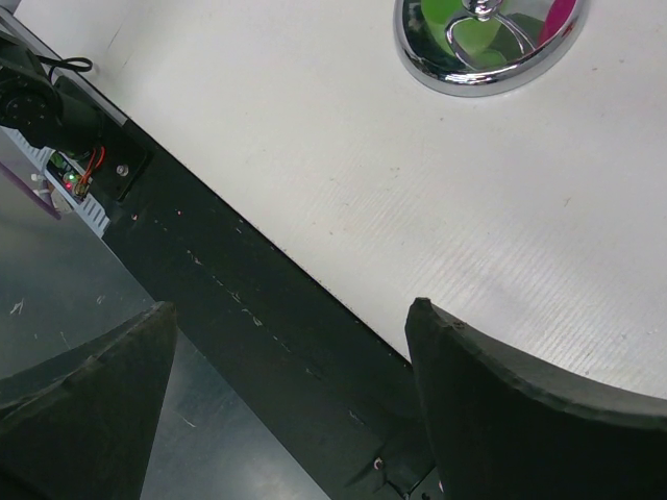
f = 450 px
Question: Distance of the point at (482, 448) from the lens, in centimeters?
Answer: Roughly 9.4cm.

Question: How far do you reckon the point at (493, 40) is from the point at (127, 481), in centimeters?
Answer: Straight line: 38.2cm.

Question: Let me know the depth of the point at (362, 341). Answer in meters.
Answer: Roughly 0.384m.

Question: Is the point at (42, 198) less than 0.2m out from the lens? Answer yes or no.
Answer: no

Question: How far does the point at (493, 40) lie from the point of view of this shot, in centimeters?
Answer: That's 36.2cm.

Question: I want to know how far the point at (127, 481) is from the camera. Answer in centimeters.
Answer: Somewhere near 10.1cm.

